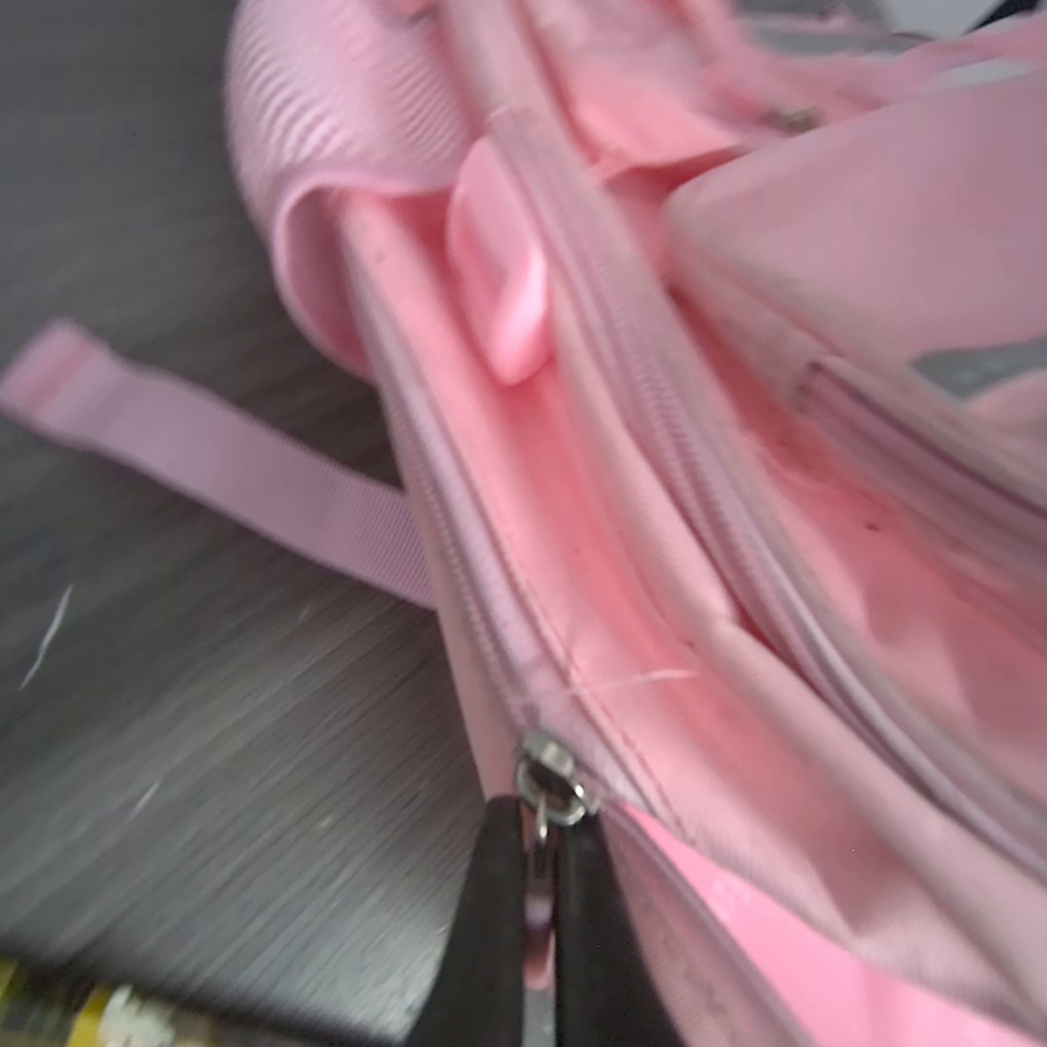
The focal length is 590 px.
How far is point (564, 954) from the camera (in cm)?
6.5
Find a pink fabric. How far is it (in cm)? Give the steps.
Location: (103, 405)
Endpoints: (207, 504), (251, 418)
Apparent size = √((251 - 207)² + (504 - 418)²) = 97 px
Physical size ≈ 2.7 cm
Distance = focal length · physical size / apparent size = 590 · 2.7 / 97 = 16.4 cm
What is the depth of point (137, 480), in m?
0.162
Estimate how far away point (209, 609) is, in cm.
16.5
